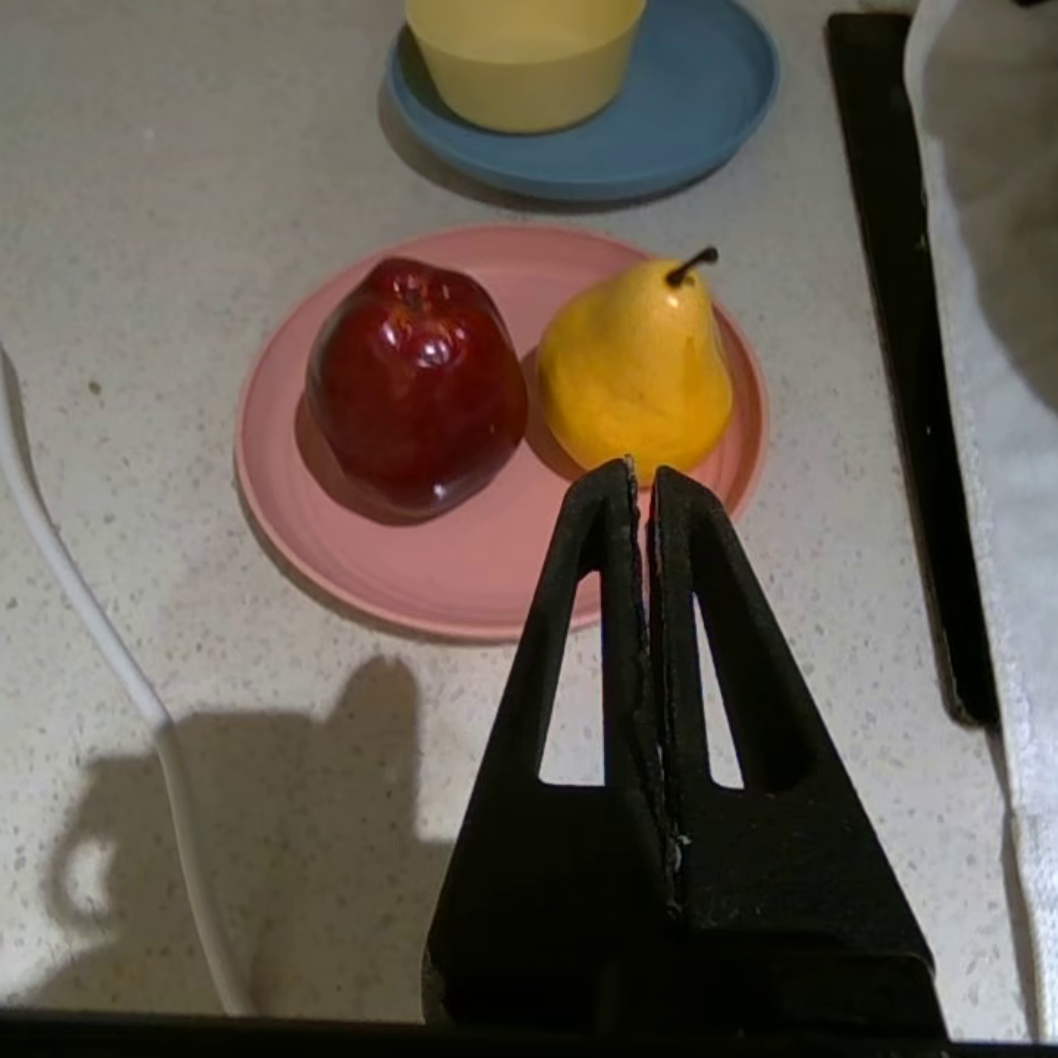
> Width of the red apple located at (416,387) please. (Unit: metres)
0.076 metres
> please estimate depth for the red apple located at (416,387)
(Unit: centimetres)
29.9 centimetres
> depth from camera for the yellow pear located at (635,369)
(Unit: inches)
12.3 inches
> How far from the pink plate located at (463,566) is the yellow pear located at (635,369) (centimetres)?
9.5 centimetres
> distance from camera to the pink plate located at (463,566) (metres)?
0.348 metres
